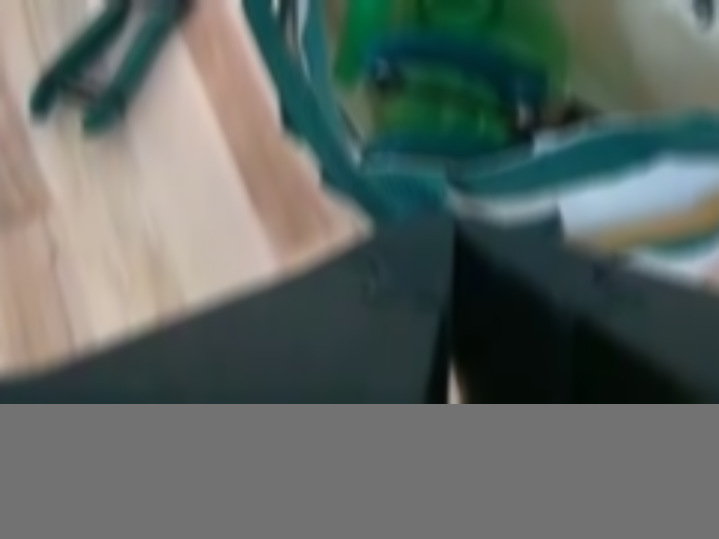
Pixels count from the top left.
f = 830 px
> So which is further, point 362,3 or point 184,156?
Point 184,156.
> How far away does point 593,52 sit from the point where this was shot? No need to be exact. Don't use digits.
Three hundred one millimetres.
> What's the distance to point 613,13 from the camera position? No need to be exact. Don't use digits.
Two hundred eighty-seven millimetres.
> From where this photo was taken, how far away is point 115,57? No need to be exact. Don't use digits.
Four hundred fifty-eight millimetres.
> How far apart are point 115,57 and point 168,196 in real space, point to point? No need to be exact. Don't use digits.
One hundred millimetres.
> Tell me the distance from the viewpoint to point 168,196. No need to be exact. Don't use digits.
Four hundred twelve millimetres.
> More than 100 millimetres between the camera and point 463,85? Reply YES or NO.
YES.
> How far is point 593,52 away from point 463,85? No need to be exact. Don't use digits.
Fifty-one millimetres.
